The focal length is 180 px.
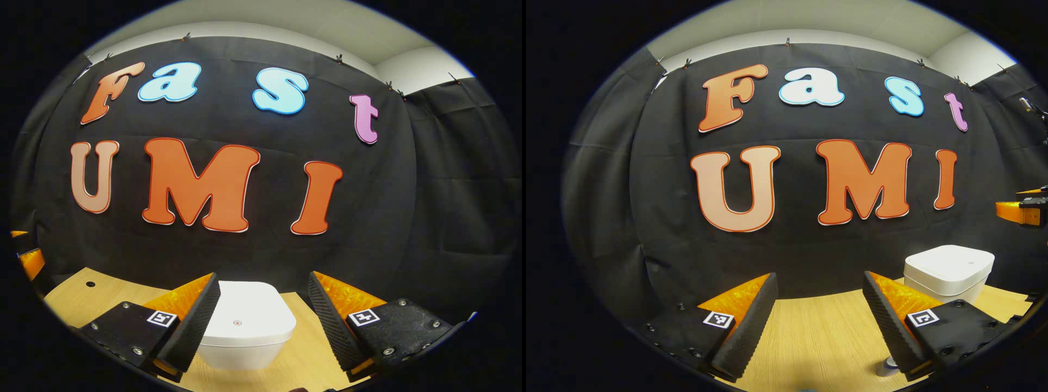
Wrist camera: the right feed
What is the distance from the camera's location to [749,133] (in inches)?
22.28

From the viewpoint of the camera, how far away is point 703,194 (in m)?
0.597

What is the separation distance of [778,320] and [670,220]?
1.902ft

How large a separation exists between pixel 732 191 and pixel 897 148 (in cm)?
61.5

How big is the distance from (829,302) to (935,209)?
639 mm

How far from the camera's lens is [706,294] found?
0.601 metres

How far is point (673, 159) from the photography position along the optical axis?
1.937 ft

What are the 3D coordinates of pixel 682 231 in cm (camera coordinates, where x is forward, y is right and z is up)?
(59.7, -42.6, -15.4)

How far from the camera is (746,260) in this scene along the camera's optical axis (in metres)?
0.606

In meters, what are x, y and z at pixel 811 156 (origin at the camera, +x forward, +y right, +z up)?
(0.556, 0.078, 0.150)

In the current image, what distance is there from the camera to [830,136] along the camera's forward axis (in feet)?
1.794

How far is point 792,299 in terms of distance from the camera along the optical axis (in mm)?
613

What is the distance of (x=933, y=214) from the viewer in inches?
21.23

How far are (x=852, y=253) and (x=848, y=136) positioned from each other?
18.97 inches

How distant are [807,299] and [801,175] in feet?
1.874

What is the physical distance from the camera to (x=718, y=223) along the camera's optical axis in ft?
1.969

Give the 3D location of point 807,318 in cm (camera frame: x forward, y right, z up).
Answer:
(48.3, 4.7, -50.1)

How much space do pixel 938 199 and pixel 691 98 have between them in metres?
1.185
